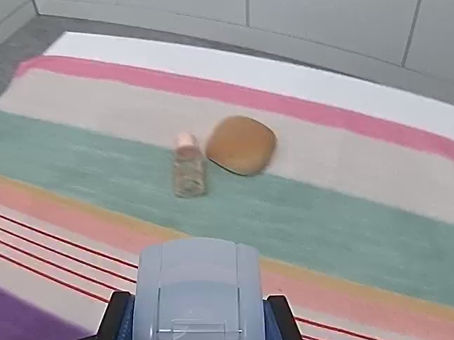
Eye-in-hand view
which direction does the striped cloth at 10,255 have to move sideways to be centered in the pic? right
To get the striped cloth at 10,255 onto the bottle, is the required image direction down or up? up
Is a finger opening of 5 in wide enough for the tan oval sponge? yes
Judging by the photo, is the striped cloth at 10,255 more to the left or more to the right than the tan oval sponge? left
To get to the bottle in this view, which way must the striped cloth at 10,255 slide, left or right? right
